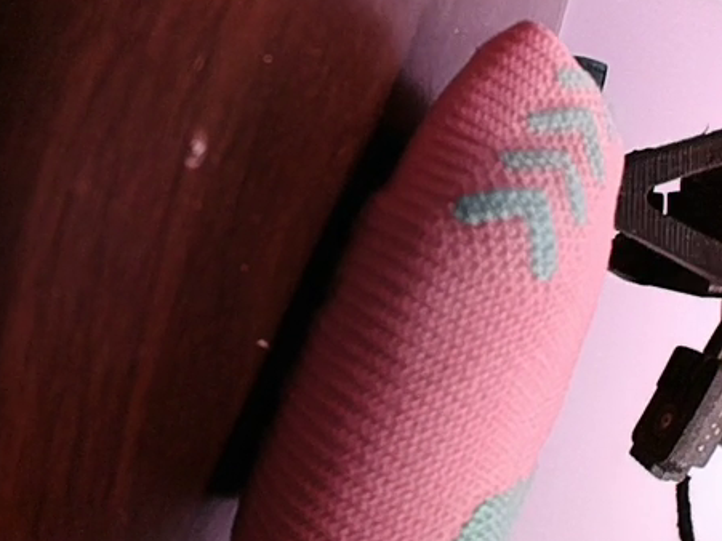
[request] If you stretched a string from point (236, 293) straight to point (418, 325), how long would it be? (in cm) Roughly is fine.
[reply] Approx. 2 cm
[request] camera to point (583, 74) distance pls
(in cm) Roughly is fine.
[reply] Approx. 7 cm
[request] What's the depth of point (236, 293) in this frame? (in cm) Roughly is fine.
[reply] Approx. 6 cm
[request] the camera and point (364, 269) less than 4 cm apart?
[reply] No
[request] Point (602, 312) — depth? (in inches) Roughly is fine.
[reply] Approx. 26 in
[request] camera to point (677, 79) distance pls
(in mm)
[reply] Approx. 636 mm
